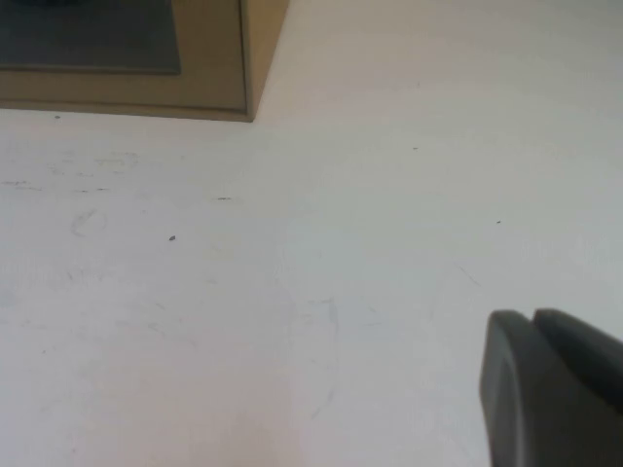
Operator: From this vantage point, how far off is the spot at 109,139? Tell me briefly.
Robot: 17 inches.
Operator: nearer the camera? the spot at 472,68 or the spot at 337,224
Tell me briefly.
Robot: Going with the spot at 337,224.
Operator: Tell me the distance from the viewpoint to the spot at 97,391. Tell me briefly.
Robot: 10 inches from the camera.
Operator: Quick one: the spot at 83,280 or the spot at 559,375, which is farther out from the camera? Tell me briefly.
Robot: That would be the spot at 83,280.
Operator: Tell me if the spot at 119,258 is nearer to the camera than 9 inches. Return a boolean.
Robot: False
